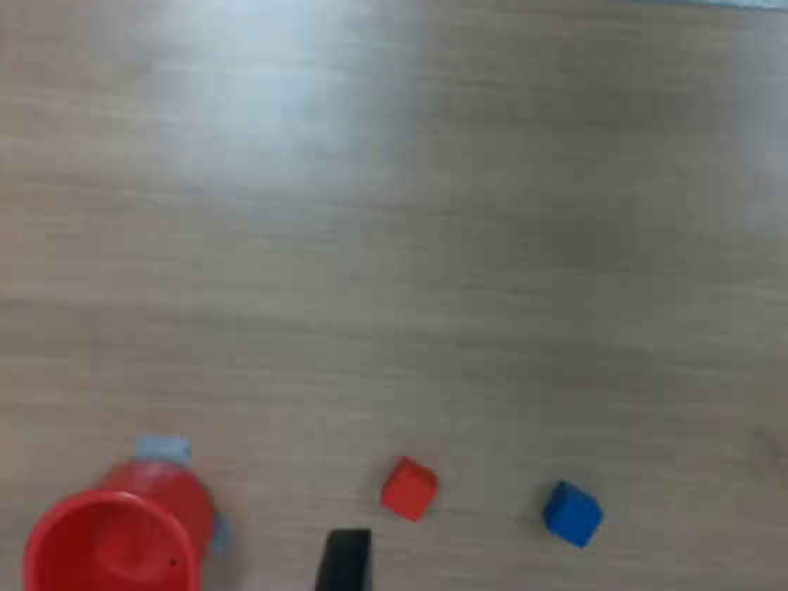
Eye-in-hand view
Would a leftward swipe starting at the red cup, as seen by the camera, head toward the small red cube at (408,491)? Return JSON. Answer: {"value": "no"}
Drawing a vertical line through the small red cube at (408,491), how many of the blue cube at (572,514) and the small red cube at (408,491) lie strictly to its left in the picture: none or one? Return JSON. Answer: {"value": "none"}
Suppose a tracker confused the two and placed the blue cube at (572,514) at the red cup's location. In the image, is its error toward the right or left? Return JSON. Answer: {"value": "left"}
